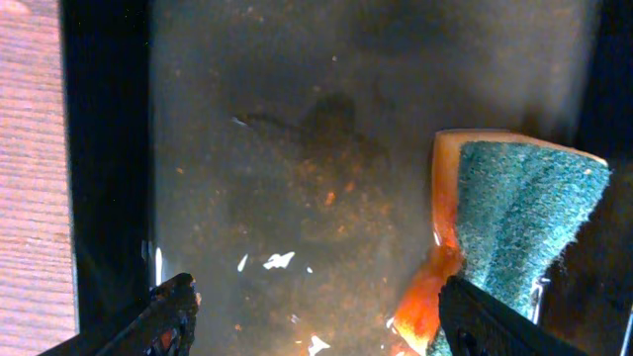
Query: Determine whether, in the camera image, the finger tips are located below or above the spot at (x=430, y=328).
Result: above
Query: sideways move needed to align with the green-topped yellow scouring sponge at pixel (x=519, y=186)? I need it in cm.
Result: 7.2 to the right
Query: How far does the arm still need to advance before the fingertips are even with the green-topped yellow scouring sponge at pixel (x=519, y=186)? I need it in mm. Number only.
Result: 29
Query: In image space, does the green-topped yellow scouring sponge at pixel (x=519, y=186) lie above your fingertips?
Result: yes
